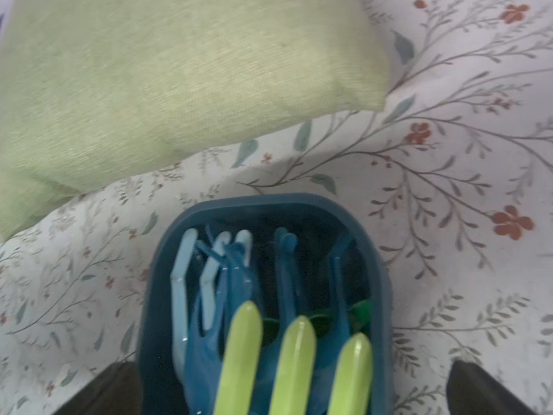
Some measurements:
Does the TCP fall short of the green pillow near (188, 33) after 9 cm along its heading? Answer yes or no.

Yes

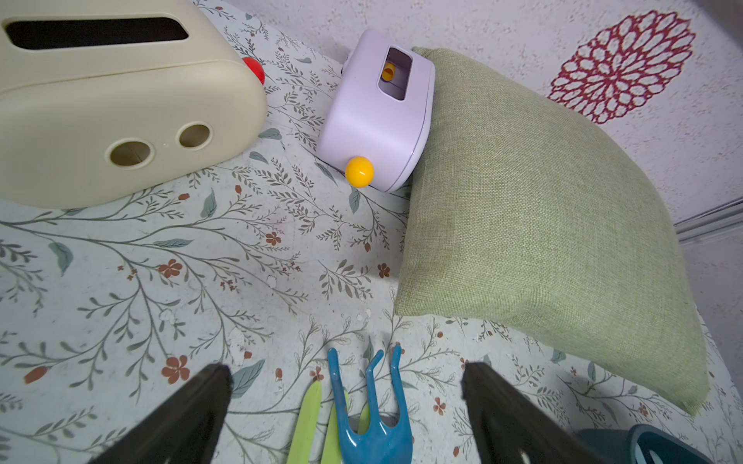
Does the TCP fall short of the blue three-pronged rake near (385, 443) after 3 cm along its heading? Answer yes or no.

Yes

